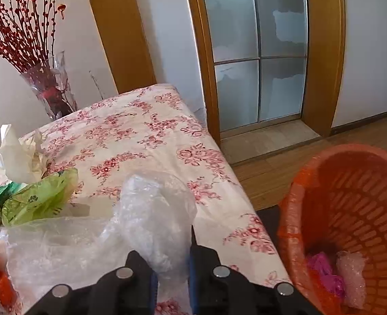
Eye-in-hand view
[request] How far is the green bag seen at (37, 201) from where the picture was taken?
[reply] 0.16 meters
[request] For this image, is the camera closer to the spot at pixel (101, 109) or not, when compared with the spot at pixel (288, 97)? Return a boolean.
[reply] true
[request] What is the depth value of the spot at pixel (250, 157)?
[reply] 1.33 meters
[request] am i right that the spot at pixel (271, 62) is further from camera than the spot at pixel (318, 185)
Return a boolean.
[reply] true
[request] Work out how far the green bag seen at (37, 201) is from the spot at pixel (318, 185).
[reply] 0.30 meters
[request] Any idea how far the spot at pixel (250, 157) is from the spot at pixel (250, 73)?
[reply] 0.55 meters
